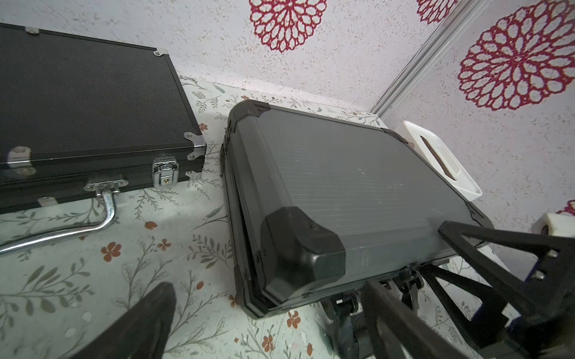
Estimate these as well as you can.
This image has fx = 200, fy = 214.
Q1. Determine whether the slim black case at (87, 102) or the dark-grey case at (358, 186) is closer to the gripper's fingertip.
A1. The dark-grey case.

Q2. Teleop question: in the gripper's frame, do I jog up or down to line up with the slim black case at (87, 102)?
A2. Up.

